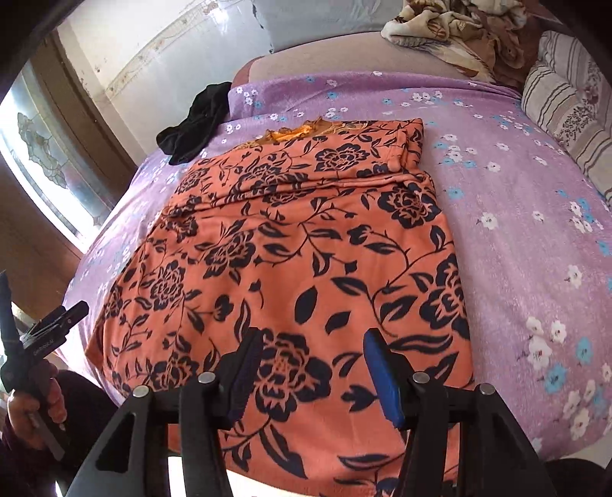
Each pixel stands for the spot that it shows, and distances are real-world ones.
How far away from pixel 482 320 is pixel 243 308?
0.646ft

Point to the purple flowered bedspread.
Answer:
[516, 199]

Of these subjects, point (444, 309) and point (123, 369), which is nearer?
point (444, 309)

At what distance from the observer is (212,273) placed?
22.5 centimetres

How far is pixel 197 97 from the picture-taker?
62.3cm

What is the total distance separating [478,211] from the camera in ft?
0.65

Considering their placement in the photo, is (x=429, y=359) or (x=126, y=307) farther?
(x=126, y=307)

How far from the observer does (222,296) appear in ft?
0.69

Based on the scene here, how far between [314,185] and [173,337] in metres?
0.24

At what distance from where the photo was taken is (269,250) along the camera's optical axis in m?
0.23

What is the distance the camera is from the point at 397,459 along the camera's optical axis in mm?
102

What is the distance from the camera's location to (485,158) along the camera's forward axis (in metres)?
0.24

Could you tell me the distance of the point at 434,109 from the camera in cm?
35.8

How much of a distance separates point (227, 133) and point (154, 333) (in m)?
0.58

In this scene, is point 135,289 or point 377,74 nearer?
point 135,289

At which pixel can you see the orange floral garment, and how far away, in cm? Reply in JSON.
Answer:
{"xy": [291, 245], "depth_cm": 22.6}

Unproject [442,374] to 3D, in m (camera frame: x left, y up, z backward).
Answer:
(-0.086, -0.069, -0.124)

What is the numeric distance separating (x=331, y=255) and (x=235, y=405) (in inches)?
6.32

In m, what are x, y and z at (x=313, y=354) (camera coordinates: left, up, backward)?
(-0.002, -0.062, -0.163)
